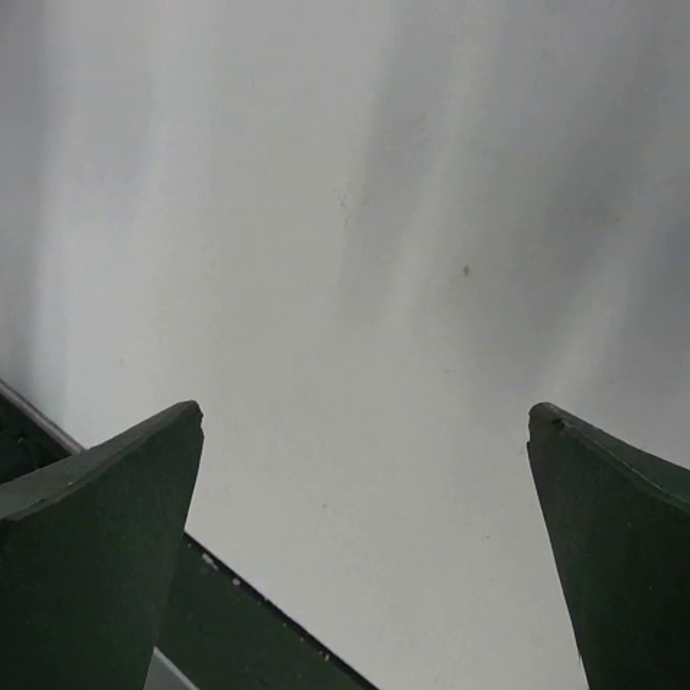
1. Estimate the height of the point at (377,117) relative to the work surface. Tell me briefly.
Relative to the work surface, the height of the point at (377,117) is 0.0 centimeters.
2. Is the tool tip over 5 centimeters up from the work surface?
yep
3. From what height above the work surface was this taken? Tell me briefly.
The camera is 22.8 centimeters above the work surface.
